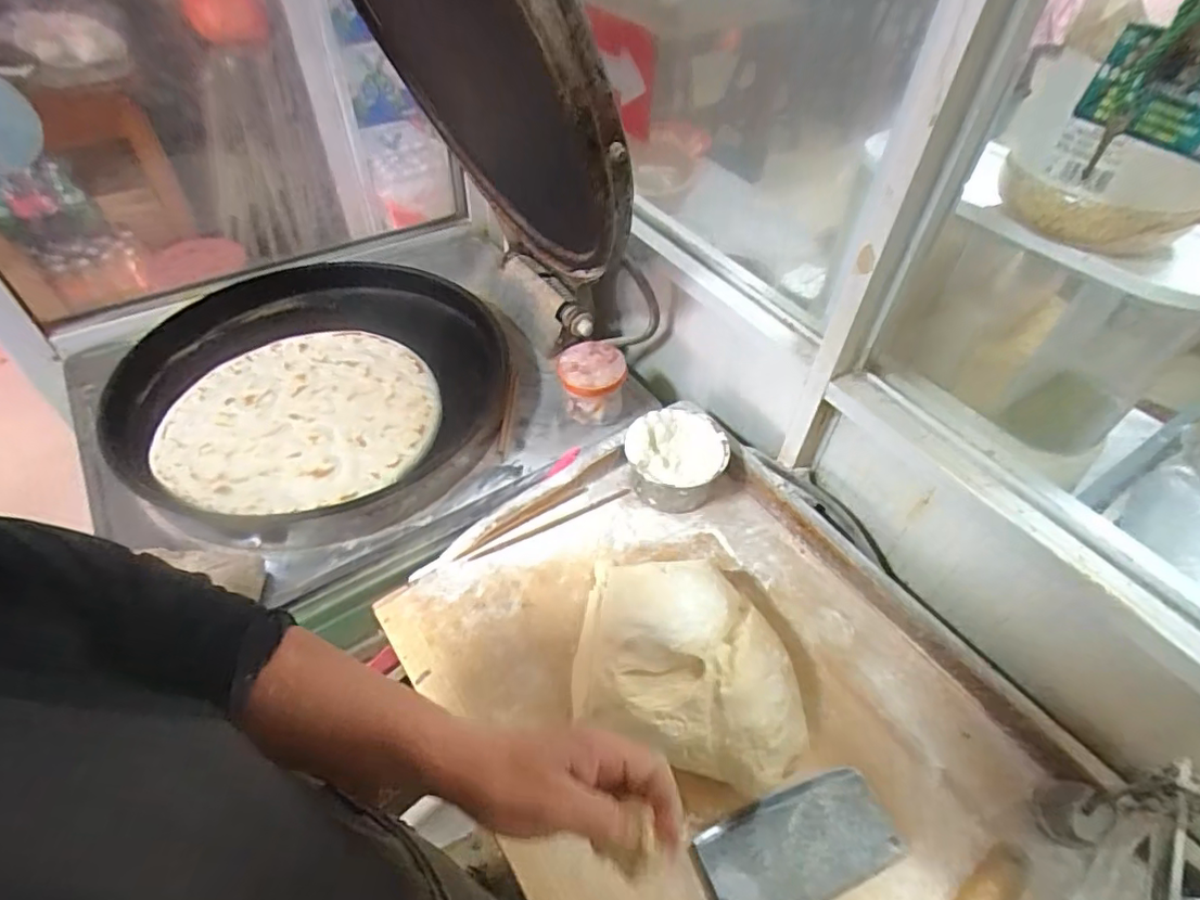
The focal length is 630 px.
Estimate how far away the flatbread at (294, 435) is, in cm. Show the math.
Edge pixels: (147, 454), (440, 396)
Actual size ≈ 42.9 cm
Apparent size = √((440 - 147)² + (454 - 396)²) = 299 px
Depth = focal length × actual size / apparent size = 630 × 42.9 / 299 = 90.4 cm
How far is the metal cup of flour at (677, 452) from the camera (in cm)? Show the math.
Edge pixels: (677, 404), (677, 513)
Actual size ≈ 14.4 cm
Apparent size = 513 - 404 = 109 px
Depth = focal length × actual size / apparent size = 630 × 14.4 / 109 = 83.2 cm
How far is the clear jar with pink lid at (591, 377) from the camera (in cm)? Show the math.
Edge pixels: (591, 340), (591, 424)
Actual size ≈ 12.5 cm
Apparent size = 424 - 340 = 84 px
Depth = focal length × actual size / apparent size = 630 × 12.5 / 84 = 93.8 cm
